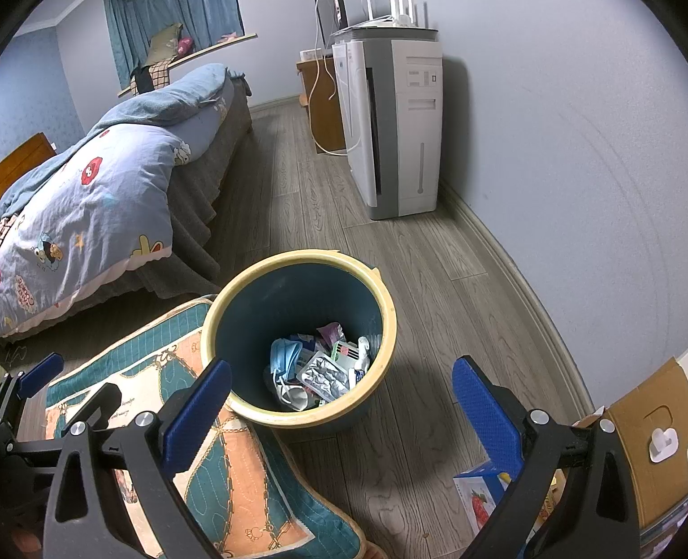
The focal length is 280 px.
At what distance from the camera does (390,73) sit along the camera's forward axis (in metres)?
0.536

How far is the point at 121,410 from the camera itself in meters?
0.293

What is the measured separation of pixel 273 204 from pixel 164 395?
0.854m

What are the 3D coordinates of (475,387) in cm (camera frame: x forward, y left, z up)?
(8.7, -4.8, -3.9)

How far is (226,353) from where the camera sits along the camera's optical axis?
364 mm

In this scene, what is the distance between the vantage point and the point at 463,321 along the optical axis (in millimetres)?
604

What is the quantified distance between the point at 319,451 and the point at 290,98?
297.7 cm

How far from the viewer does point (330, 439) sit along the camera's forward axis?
46.5 cm

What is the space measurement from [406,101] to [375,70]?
0.120 metres

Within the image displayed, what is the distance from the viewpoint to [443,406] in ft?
1.577

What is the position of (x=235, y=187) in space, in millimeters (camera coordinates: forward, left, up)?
(1183, 511, 439)

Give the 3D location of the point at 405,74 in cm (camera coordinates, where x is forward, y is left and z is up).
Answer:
(54.0, -15.6, 51.7)

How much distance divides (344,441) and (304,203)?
814 millimetres

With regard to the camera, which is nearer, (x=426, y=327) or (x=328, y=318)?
(x=328, y=318)

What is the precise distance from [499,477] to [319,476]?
33.2cm

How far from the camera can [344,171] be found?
1.135 m

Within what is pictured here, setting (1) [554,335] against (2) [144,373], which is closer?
(2) [144,373]

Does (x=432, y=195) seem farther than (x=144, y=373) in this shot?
Yes

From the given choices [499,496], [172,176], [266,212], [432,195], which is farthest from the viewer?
[266,212]

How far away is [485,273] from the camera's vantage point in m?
0.689

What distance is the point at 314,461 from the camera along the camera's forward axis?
43.8 centimetres

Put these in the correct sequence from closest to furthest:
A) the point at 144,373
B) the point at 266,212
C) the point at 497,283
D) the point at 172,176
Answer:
the point at 144,373 < the point at 172,176 < the point at 497,283 < the point at 266,212

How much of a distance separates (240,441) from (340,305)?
0.910 ft
